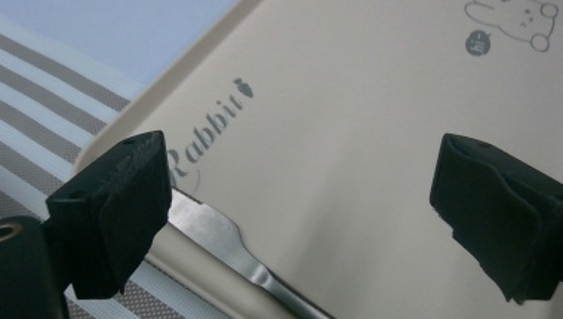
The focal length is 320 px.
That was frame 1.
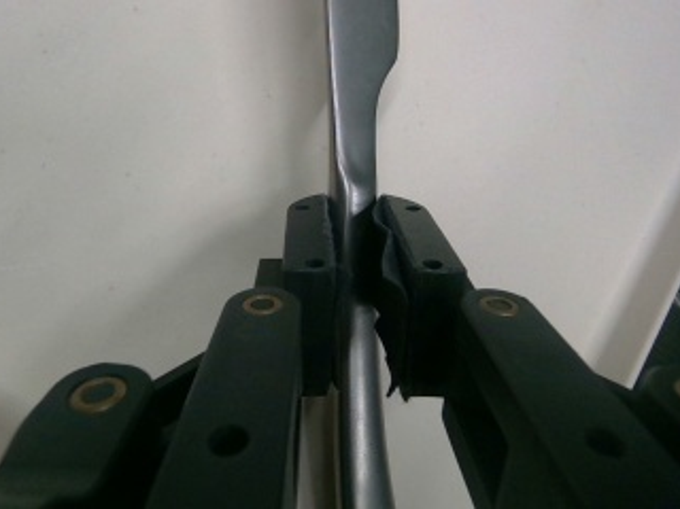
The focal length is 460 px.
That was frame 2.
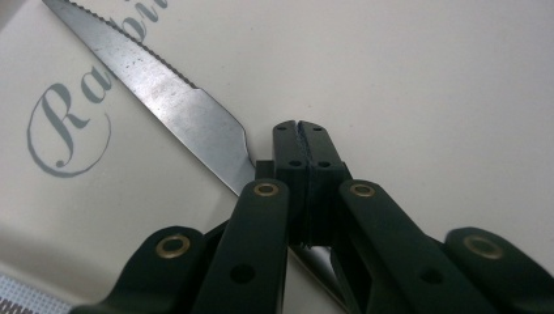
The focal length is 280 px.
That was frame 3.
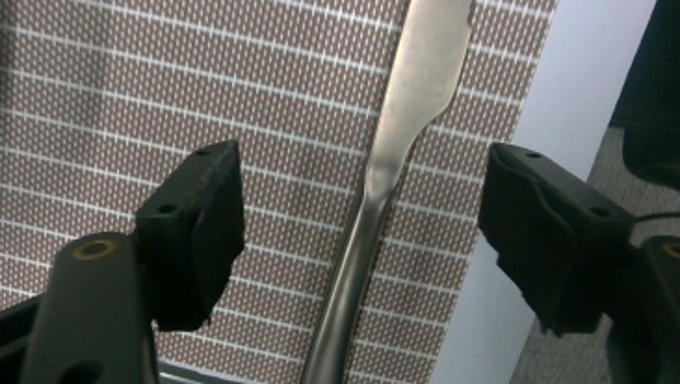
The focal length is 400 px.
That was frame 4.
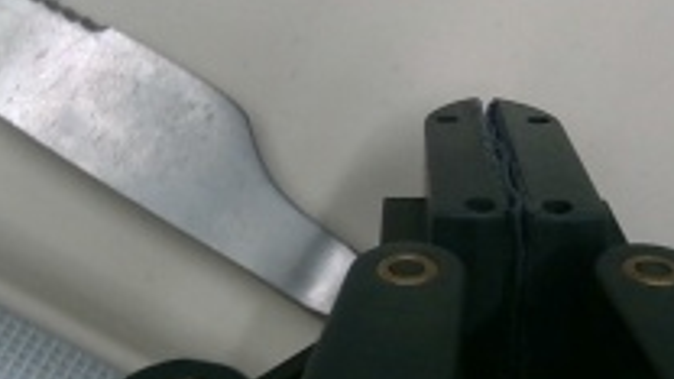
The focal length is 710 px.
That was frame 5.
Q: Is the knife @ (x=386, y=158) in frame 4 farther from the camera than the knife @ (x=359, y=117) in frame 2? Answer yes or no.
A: yes
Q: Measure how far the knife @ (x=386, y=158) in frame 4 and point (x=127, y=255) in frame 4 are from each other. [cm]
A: 7.9
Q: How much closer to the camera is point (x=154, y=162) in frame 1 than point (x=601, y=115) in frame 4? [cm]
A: 3.4
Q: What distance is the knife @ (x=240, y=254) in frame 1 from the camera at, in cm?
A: 17.3
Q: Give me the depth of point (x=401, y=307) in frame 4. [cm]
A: 14.2
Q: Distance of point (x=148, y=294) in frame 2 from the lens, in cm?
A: 10.0
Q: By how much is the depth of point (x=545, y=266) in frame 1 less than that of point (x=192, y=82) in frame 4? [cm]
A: 5.7
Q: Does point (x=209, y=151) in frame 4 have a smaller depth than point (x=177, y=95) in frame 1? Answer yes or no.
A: yes
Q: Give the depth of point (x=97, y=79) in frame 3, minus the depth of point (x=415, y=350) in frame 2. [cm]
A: 3.1
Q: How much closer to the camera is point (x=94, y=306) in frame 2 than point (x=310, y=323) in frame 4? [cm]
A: 4.9
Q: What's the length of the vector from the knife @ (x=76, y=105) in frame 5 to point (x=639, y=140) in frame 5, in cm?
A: 9.1
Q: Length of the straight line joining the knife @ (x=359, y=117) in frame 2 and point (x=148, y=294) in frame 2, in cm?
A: 6.0
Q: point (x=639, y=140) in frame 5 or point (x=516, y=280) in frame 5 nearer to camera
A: point (x=516, y=280) in frame 5
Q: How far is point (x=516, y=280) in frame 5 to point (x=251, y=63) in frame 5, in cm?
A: 5.9
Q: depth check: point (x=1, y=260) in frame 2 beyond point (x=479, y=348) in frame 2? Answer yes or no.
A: yes
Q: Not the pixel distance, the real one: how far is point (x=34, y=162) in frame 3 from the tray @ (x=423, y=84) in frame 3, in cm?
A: 16.0
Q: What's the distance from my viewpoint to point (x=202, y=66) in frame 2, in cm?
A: 10.6
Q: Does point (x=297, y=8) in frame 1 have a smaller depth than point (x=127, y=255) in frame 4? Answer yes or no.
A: no
